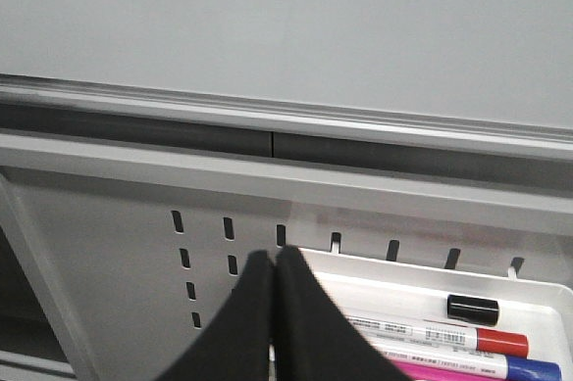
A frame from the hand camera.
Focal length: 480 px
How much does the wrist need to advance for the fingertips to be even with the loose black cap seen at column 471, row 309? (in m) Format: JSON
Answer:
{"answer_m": 0.168}
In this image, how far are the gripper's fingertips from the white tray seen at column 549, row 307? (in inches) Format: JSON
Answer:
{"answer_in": 11.1}
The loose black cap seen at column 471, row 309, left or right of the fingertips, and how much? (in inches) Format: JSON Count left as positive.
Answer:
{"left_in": -5.2}
